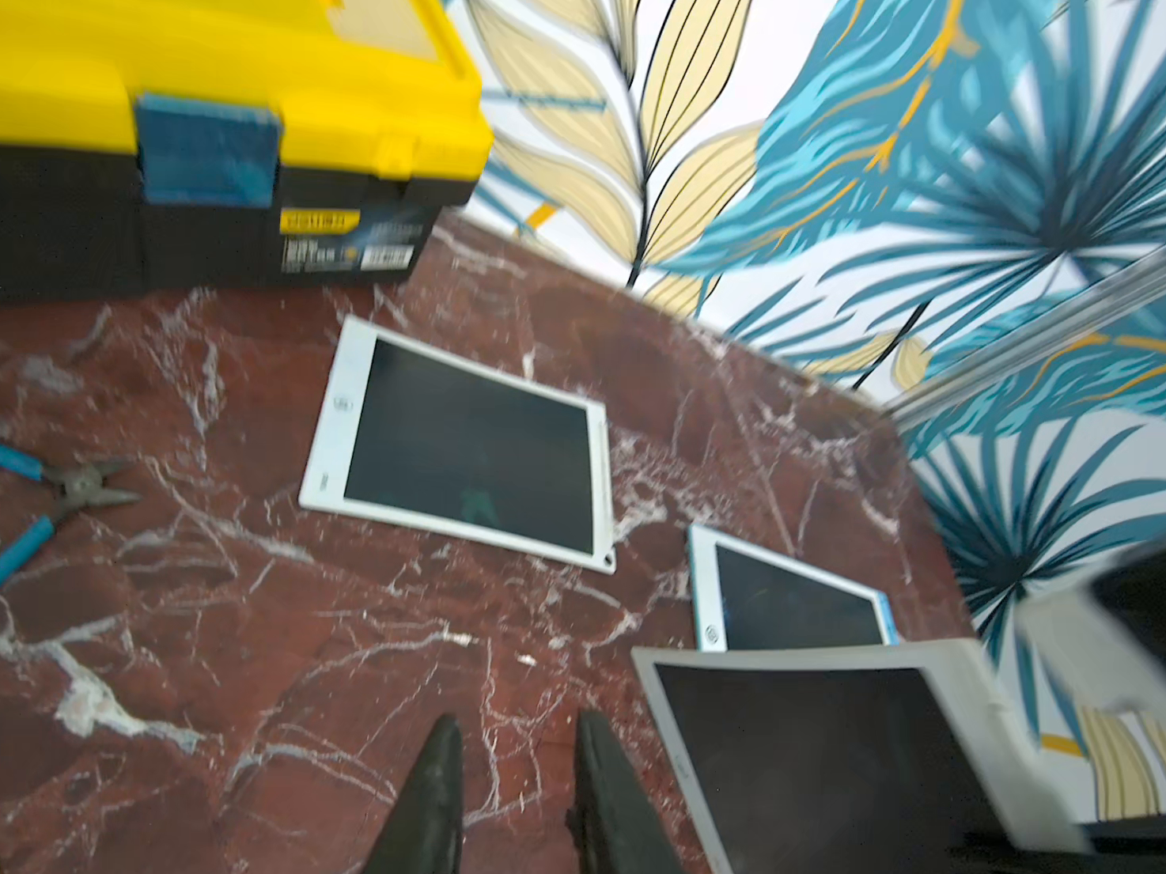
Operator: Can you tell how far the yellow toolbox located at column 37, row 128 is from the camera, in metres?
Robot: That's 0.235 metres.
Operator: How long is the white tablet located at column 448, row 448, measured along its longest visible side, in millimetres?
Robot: I'd guess 250 millimetres.
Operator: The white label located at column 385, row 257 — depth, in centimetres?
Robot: About 42.9 centimetres.
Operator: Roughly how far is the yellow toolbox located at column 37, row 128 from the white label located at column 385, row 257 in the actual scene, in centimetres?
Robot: It's about 22.1 centimetres.
